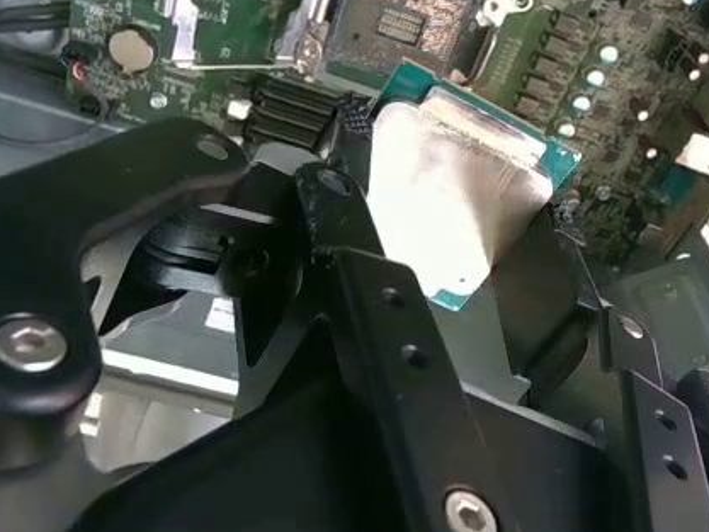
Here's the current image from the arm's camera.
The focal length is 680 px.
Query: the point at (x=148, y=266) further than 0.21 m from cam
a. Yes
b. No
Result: b. No
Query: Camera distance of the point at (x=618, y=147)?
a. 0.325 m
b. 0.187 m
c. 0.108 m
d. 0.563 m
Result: a. 0.325 m
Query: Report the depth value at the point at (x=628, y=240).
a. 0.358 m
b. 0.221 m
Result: a. 0.358 m
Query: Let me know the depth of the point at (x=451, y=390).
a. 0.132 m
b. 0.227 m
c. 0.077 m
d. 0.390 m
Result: c. 0.077 m
